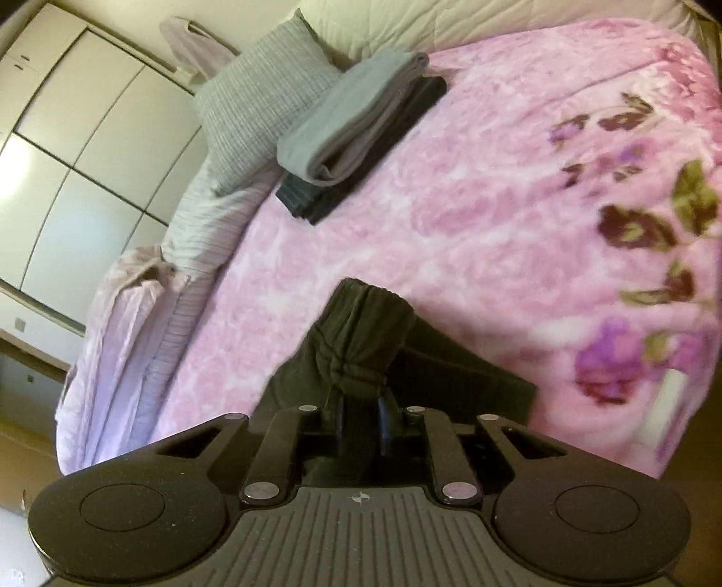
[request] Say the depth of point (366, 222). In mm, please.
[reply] approximately 438 millimetres
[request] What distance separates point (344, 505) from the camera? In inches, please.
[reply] approximately 2.1 inches
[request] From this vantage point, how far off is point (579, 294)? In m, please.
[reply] approximately 0.203 metres
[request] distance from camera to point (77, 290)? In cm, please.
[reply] approximately 161.8 centimetres
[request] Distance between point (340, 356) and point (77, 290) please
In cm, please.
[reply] approximately 236.4 centimetres
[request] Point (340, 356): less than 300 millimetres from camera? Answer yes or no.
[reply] yes
